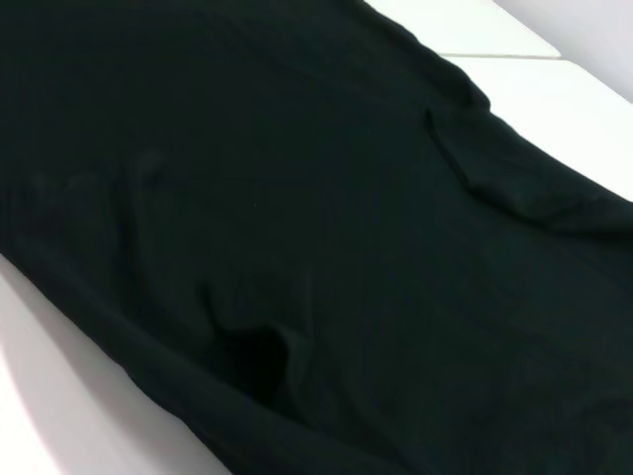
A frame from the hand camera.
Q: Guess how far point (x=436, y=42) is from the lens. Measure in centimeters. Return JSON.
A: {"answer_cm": 70.9}
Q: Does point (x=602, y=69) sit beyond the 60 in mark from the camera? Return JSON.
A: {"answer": false}
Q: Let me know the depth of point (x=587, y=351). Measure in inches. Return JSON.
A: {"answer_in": 14.7}
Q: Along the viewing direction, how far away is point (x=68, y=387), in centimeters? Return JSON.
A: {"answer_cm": 22.7}
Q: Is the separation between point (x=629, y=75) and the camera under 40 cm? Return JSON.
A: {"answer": false}
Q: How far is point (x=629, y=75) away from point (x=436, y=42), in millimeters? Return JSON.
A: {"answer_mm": 375}
